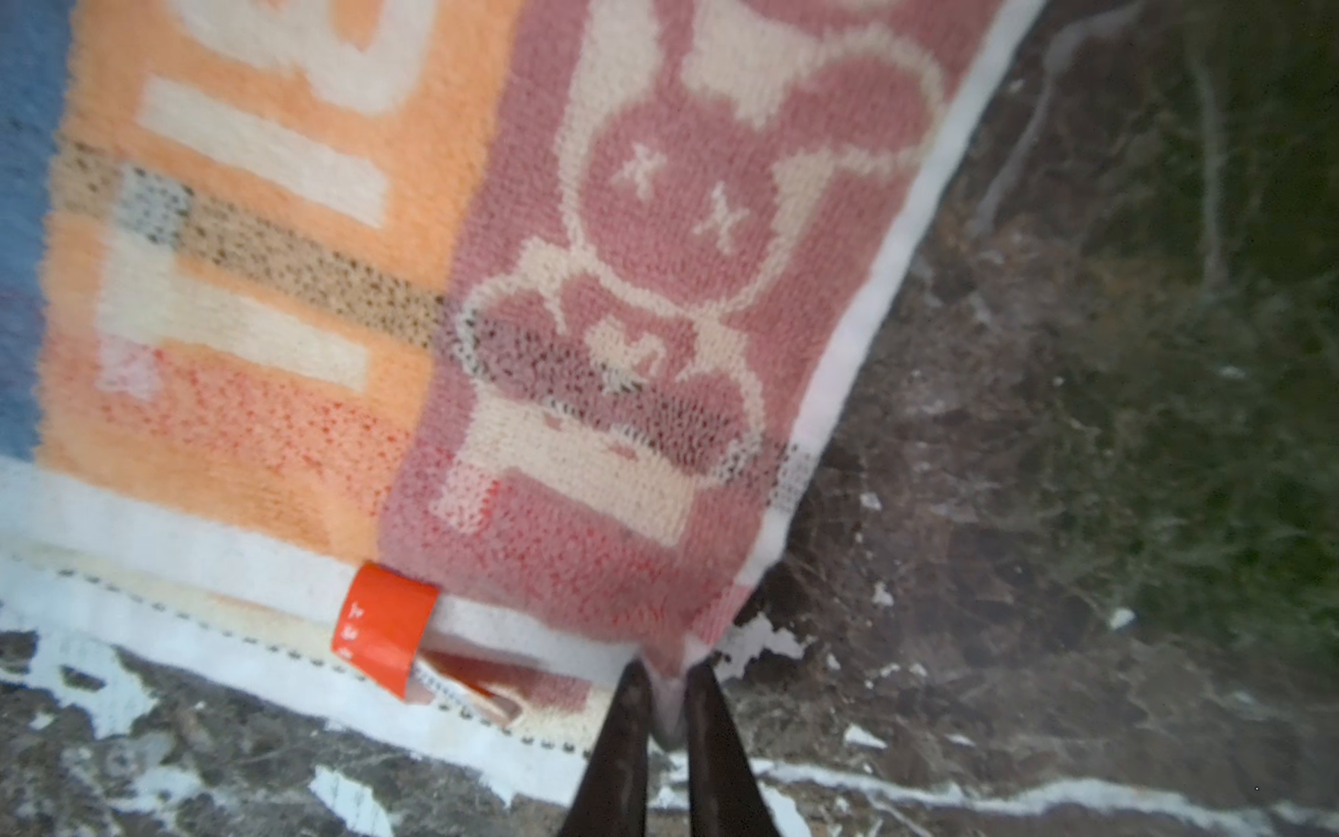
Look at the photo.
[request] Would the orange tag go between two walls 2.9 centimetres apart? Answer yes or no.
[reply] yes
